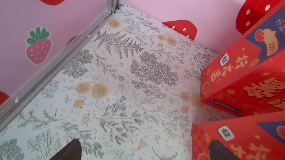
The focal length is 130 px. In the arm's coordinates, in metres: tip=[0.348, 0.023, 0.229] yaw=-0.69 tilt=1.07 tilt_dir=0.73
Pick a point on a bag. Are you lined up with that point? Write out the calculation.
Bag: pixel (258, 143)
Going straight down, the gripper lands at: (122, 155)
Error right in the picture ≈ 0.181 m
Error up in the picture ≈ 0.010 m
Picture right, in the arm's axes = (cos(yaw), sin(yaw)) = (cos(-0.69), sin(-0.69)) = (0.771, -0.637)
Picture up, in the arm's axes = (-sin(yaw), cos(yaw)) = (0.637, 0.771)
Move = error right × picture right + error up × picture up = 0.181 × (0.771, -0.637) + 0.010 × (0.637, 0.771) = (0.146, -0.108) m
Goal = tip + move = (0.348, 0.023) + (0.146, -0.108) = (0.494, -0.085) m
Length of the move = √(0.146² + (-0.108)²) = 0.182 m
Lined up (within 0.02 m)? 0.182 ≥ 0.02, so no
